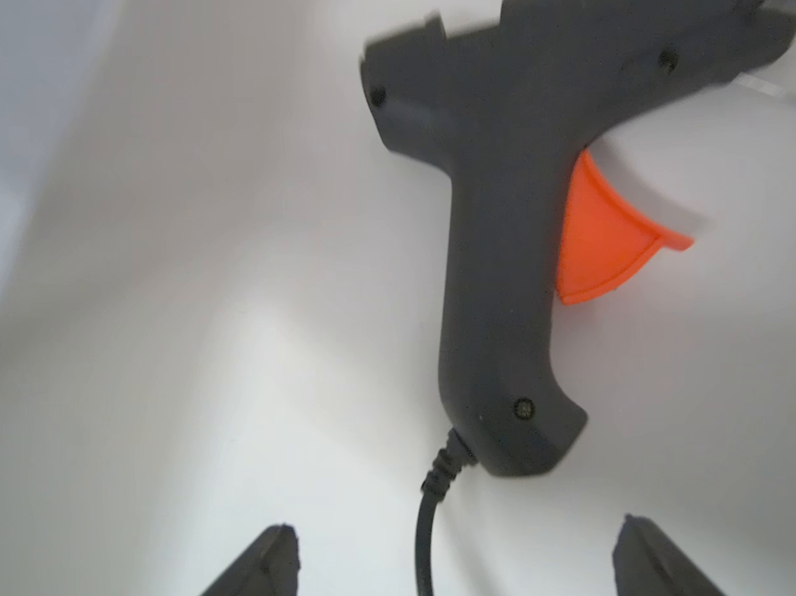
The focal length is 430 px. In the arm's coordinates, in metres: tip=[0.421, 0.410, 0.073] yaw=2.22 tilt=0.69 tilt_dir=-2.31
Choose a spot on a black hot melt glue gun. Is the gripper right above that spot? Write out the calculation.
Black hot melt glue gun: pixel (502, 158)
Going straight down, the gripper lands at: (443, 489)
Error right in the picture ≈ 0.019 m
Error up in the picture ≈ 0.087 m
Picture right, in the arm's axes = (cos(yaw), sin(yaw)) = (cos(2.22), sin(2.22)) = (-0.605, 0.797)
Picture up, in the arm's axes = (-sin(yaw), cos(yaw)) = (-0.797, -0.605)
Move = error right · picture right + error up · picture up = 0.019 · (-0.605, 0.797) + 0.087 · (-0.797, -0.605) = (-0.081, -0.037) m
New position = tip + move = (0.421, 0.410) + (-0.081, -0.037) = (0.340, 0.373) m
Length of the move = √((-0.081)² + (-0.037)²) = 0.089 m
Lined up (within 0.02 m)? 0.089 ≥ 0.02, so no
